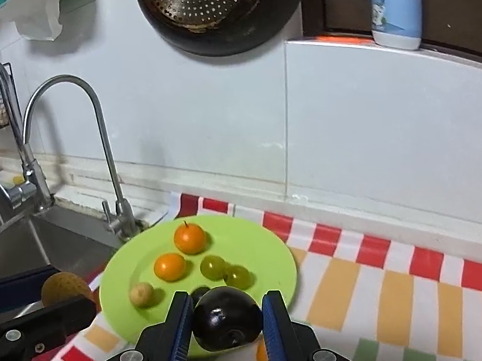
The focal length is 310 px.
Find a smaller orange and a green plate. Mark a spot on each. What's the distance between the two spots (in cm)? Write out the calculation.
Smaller orange: pixel (171, 265), depth ≈ 33.1 cm
Green plate: pixel (245, 243), depth ≈ 38.0 cm
Gap across the image ≈ 8.7 cm
Depth gap = 38.0 − 33.1 = 4.9 cm
Distance = √(gap across the image² + depth gap²) = √(8.7² + 4.9²) = 10.0 cm
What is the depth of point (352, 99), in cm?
30.3
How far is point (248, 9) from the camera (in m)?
0.262
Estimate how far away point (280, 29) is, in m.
0.289
